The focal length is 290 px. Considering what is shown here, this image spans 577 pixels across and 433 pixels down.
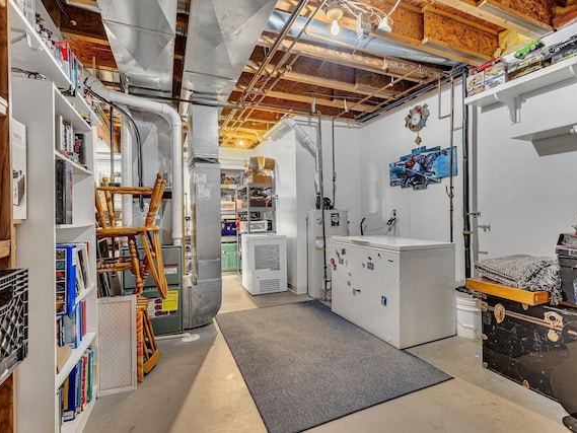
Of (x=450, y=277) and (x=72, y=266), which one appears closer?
(x=72, y=266)

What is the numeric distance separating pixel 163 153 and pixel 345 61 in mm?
2312

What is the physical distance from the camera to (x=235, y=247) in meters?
6.54

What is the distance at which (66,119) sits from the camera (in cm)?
175

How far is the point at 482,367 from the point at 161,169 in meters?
3.76

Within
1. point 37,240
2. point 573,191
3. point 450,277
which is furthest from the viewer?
point 450,277

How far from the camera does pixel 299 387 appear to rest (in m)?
2.11

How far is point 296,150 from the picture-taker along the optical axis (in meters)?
4.65

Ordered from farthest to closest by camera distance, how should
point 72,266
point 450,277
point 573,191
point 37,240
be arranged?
point 450,277, point 573,191, point 72,266, point 37,240

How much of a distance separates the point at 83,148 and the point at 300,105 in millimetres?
3350

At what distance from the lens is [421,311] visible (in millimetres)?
2717

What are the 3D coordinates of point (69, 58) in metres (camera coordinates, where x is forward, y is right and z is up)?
(1.67, -1.22, 0.88)

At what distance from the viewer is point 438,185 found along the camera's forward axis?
3.52m

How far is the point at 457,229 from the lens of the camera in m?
3.28

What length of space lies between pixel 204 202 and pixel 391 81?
2604 millimetres

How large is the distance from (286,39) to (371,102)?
2103 mm

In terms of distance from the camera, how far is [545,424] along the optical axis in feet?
5.48

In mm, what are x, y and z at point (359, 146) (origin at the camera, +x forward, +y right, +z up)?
(5016, 1226, 1204)

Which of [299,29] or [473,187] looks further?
[473,187]

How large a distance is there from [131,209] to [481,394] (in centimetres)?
353

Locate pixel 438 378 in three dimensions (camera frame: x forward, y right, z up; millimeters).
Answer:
(2160, 1123, -1212)

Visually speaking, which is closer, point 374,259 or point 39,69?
point 39,69

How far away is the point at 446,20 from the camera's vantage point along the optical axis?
2.62 meters
